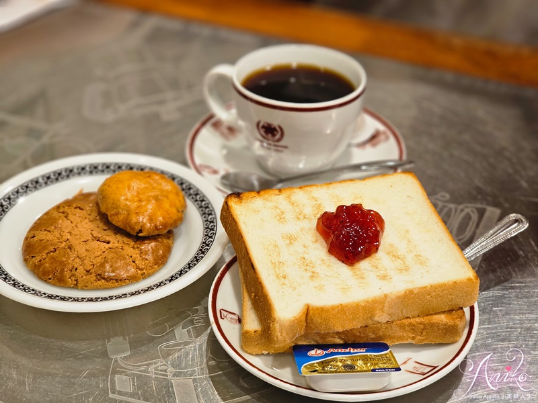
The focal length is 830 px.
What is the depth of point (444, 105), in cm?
67.4
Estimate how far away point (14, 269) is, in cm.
46.4
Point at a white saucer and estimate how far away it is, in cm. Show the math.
Position in the image: (236, 155)
Endpoints: (185, 151), (401, 139)
Apparent size = √((401 − 185)² + (151 − 139)²) = 216 px
Actual size ≈ 15.3 cm
Depth = focal length × actual size / apparent size = 830 × 15.3 / 216 = 58.8 cm
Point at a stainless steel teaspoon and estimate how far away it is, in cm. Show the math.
Position in the image: (272, 183)
Endpoints: (223, 184), (413, 161)
Apparent size = √((413 − 223)² + (184 − 161)²) = 191 px
Actual size ≈ 12.6 cm
Depth = focal length × actual size / apparent size = 830 × 12.6 / 191 = 54.8 cm
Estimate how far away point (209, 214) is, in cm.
50.2
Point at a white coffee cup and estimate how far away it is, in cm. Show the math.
Position in the image: (288, 120)
Endpoints: (204, 89), (354, 124)
Apparent size = √((354 − 204)² + (124 − 89)²) = 154 px
Actual size ≈ 10.1 cm
Depth = focal length × actual size / apparent size = 830 × 10.1 / 154 = 54.4 cm
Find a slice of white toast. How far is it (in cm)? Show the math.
Position in the image: (333, 283)
Endpoints: (235, 249), (471, 267)
Apparent size = √((471 − 235)² + (267 − 249)²) = 237 px
Actual size ≈ 12.6 cm
Depth = focal length × actual size / apparent size = 830 × 12.6 / 237 = 44.1 cm
